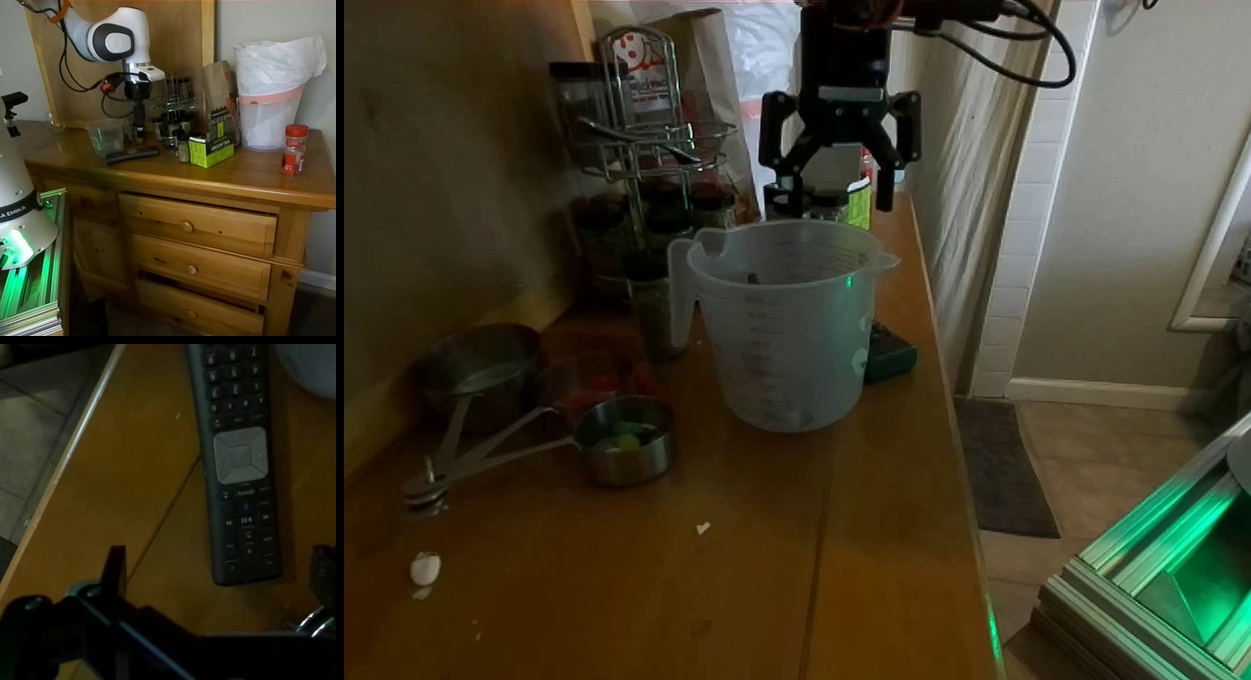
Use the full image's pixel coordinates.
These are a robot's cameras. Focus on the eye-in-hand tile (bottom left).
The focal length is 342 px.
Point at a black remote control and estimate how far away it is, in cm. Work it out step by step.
Position in the image: (244, 521)
Edge pixels: (203, 465), (271, 460)
Span in the image = sqrt((271 - 203)^2 + (465 - 460)^2) = 68 px
Physical span: about 4.5 cm
Distance from the camera = focal length * physical span / span in the image = 342 * 4.5 / 68 = 22.6 cm
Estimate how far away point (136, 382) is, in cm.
23.2
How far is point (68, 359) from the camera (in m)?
1.002
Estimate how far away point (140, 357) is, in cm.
22.8
